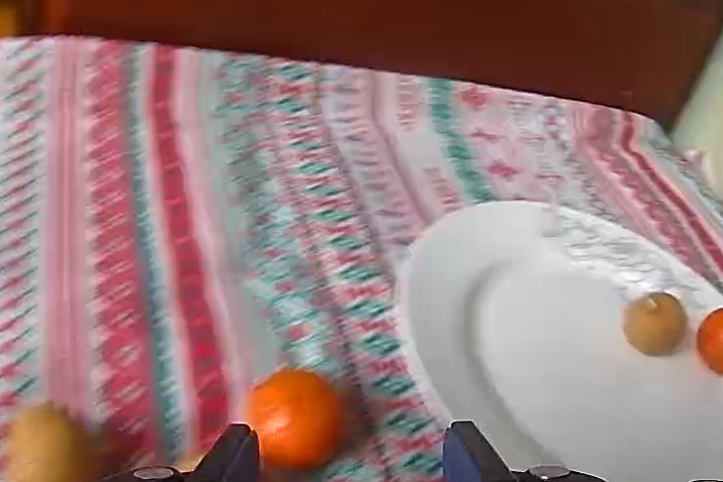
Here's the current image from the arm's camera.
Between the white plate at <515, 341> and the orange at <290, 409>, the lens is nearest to the orange.
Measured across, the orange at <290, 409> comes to 1.1 in.
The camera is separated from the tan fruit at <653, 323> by 12.6 in.
